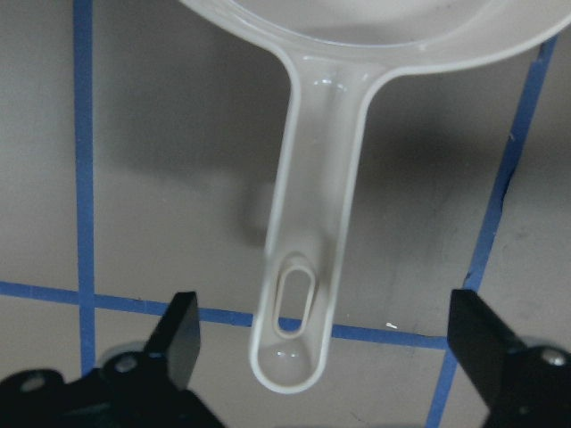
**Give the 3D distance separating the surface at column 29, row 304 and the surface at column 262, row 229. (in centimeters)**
15.5

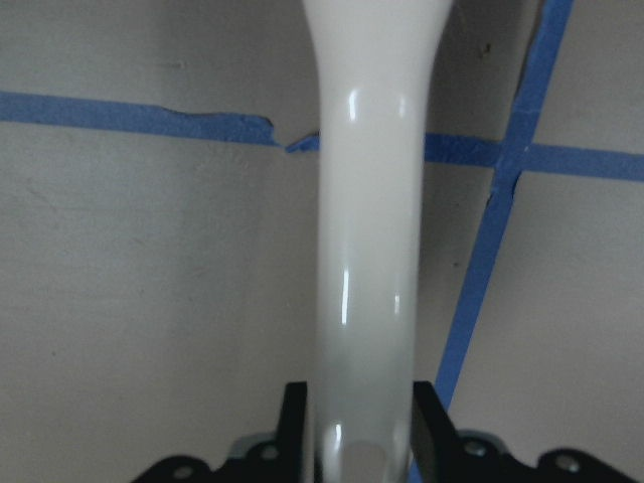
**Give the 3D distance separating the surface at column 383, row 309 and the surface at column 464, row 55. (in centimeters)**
8.7

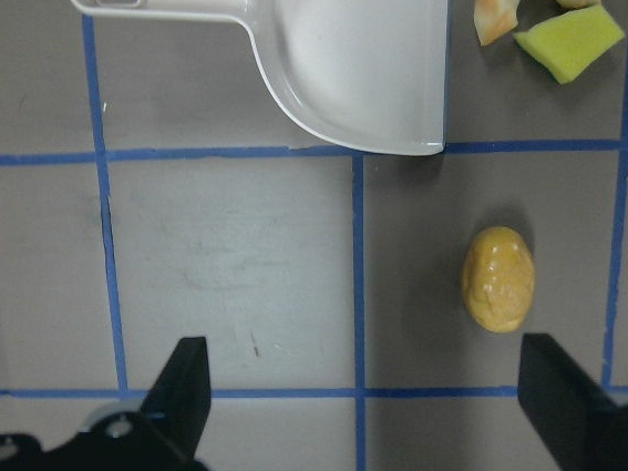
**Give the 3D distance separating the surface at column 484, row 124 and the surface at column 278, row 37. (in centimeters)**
20.1

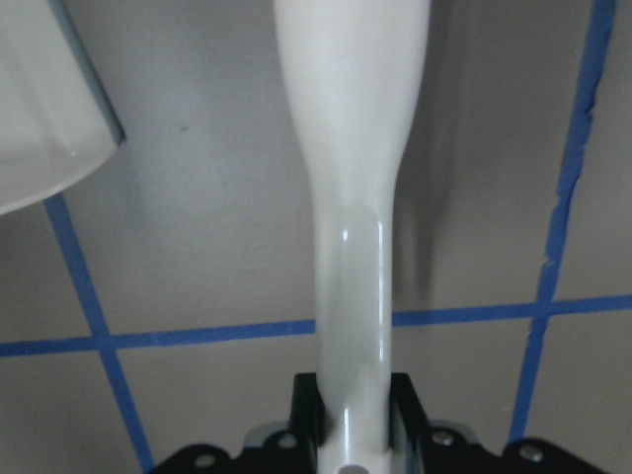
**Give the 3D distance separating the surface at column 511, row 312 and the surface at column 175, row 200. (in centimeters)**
18.2

